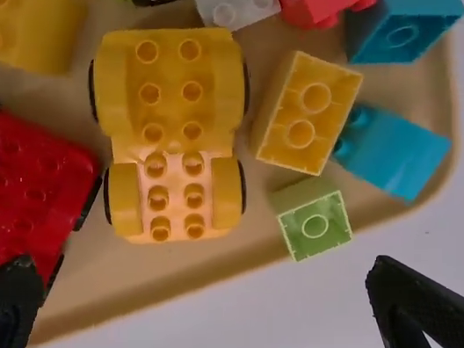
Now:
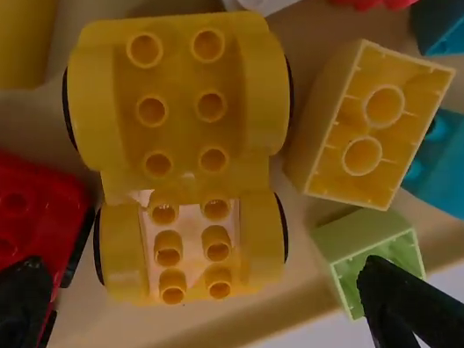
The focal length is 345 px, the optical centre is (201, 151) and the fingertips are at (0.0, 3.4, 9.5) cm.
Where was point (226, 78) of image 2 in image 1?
[202, 73]
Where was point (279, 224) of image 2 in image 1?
[238, 181]
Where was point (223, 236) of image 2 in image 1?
[199, 190]
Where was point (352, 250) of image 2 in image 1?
[295, 206]
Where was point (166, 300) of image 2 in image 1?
[155, 237]
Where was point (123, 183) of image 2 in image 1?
[127, 146]
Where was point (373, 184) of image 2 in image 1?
[308, 155]
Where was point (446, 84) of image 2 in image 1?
[358, 84]
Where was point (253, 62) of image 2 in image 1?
[219, 64]
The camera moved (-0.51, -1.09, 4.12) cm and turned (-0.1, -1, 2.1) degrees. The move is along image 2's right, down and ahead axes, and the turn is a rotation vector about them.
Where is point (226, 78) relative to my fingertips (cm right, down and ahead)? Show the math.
Same point in image 1: (202, 73)
Lens distortion: small
With the camera's turn undone = (202, 73) rotated by (0.1, 1, -2.1) degrees = (205, 72)
Parallax in x = 205 − 226 = -21 px
Pixels from centre = 205 − 201 = 4 px
Depth = (focal length × move right − pixels from centre × move ahead) ÷ parallax = (345 × (-0.51) − 4 × 4.12) ÷ (-21) = (-175.95 − 16.48) ÷ (-21) = -192.43 ÷ (-21) = 9.2 cm
Right of the camera = (x − centre x) × depth ÷ focal length = (226 − 201) × 9.2 ÷ 345 = 0.7 cm
Down from the camera = (y − centre y) × depth ÷ focal length = (78 − 151) × 9.2 ÷ 345 = -1.9 cm
From the fingertips = (right, down, depth) − fingertips = (0.7, -1.9, 9.2) − (0.0, 3.4, 9.5) = (0.7, -5.3, -0.3) cm
Would closing now pinch that exact spot? no
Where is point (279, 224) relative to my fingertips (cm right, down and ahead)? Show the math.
Same point in image 1: (238, 181)
Lens distortion: small
With the camera's turn undone = (238, 181) rotated by (0.1, 1, -2.1) degrees = (245, 179)
Parallax in y = 179 − 224 = -45 px
Pixels from centre = 179 − 151 = 28 px
Depth = (focal length × move down − pixels from centre × move ahead) ÷ parallax = (345 × (-1.09) − 28 × 4.12) ÷ (-45) = (-376.05 − 115.36) ÷ (-45) = -491.41 ÷ (-45) = 10.9 cm
Right of the camera = (x − centre x) × depth ÷ focal length = (279 − 201) × 10.9 ÷ 345 = 2.5 cm
Down from the camera = (y − centre y) × depth ÷ focal length = (224 − 151) × 10.9 ÷ 345 = 2.3 cm
From the fingertips = (right, down, depth) − fingertips = (2.5, 2.3, 10.9) − (0.0, 3.4, 9.5) = (2.5, -1.1, 1.4) cm
Would closing now pinch that exact spot? no
